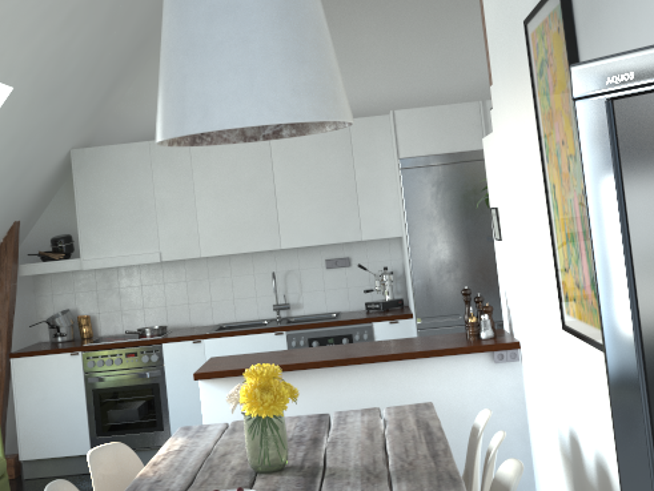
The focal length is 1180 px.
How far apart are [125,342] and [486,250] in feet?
8.70

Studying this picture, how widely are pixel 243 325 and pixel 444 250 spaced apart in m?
1.76

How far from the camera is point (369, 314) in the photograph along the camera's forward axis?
342 inches

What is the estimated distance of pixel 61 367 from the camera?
335 inches

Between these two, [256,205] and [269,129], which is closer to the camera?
[269,129]

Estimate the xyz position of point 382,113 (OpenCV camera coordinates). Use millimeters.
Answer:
(434, -1025, 9152)

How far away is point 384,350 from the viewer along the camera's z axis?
6297 millimetres

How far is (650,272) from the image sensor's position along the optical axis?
2.99 feet

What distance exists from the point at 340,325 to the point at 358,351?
210 centimetres

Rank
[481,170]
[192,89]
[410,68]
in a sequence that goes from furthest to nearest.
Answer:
[410,68] > [481,170] > [192,89]

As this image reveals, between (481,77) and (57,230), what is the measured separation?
352 cm

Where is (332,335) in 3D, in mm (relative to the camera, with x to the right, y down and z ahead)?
(35, 637, 8445)

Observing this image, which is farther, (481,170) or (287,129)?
(481,170)

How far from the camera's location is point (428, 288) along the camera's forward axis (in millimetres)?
8395

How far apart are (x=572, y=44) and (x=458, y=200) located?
469cm

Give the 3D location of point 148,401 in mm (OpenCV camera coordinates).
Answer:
(-1277, 1109, 8505)

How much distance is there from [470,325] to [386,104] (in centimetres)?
319

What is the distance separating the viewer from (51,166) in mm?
8597

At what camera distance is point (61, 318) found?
902cm

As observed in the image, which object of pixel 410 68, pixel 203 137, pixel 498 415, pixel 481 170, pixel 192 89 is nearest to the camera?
pixel 192 89

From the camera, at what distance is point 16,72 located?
6623 mm

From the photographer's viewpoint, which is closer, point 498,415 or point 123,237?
point 498,415

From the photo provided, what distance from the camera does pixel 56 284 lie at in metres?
9.25
